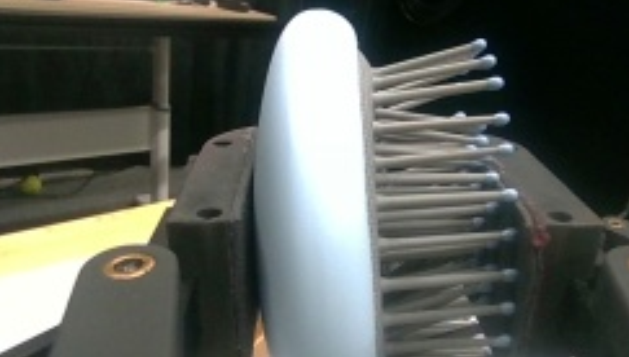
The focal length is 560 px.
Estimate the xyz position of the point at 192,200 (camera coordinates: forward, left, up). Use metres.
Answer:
(0.089, 0.019, -0.004)

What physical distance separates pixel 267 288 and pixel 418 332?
2.7 centimetres

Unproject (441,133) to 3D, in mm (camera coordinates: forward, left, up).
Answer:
(112, -25, 9)

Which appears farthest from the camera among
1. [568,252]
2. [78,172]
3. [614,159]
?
[78,172]

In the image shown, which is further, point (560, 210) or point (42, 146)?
point (42, 146)

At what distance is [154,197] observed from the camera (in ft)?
6.616

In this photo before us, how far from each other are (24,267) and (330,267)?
40.8 centimetres

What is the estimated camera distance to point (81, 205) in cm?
198.1

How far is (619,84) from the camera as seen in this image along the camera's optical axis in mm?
1174

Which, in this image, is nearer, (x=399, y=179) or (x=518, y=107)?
(x=399, y=179)

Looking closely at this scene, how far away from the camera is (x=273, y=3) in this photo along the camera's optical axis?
242.7 cm

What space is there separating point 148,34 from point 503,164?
3.936 feet

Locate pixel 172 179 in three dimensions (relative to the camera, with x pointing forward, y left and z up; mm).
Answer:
(2346, 586, -8)

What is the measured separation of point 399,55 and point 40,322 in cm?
143.1

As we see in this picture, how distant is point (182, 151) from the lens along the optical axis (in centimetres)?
240.1

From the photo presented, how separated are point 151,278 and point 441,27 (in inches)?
61.03

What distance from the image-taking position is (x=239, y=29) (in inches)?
54.63

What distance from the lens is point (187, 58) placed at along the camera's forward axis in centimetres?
224.1

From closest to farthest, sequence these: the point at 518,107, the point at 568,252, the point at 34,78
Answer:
the point at 568,252 → the point at 518,107 → the point at 34,78

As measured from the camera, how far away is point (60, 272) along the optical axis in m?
0.412

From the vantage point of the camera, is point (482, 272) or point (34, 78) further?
point (34, 78)

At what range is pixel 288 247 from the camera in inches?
3.13

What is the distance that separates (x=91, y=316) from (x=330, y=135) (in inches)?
1.58
